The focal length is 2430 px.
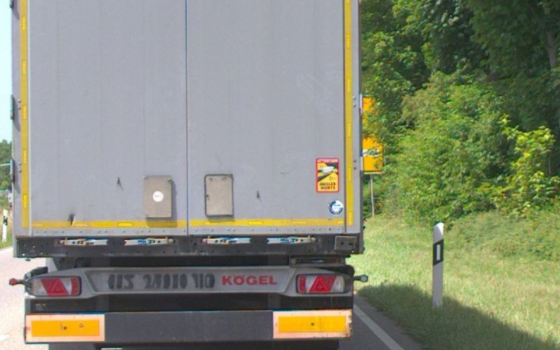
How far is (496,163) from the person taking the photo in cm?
5797

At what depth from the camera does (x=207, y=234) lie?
16926 millimetres

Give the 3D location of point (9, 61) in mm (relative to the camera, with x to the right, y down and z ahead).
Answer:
(-1873, -781, 16837)

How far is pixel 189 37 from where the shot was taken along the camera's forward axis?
17.0 meters

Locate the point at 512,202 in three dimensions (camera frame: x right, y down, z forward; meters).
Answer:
(5.59, 0.66, 58.62)

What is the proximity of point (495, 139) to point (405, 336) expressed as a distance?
122ft

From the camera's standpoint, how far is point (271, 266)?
20585 mm

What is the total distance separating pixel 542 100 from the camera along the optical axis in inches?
2289

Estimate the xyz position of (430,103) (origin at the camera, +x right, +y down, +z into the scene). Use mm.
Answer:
(4716, -2214, 76080)

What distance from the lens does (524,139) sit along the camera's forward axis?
5891cm

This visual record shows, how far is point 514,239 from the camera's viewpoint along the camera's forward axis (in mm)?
51498

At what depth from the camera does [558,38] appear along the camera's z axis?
181 feet

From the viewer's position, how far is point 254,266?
20.5 metres
